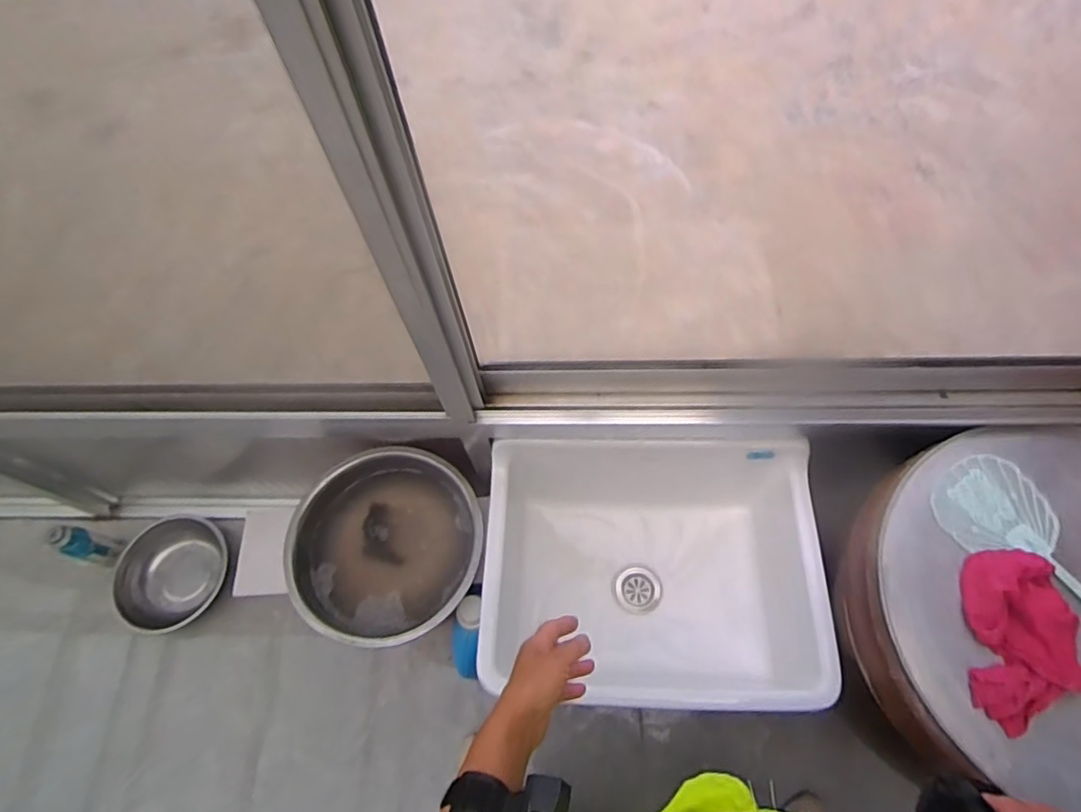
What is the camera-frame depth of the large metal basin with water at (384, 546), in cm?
102.7
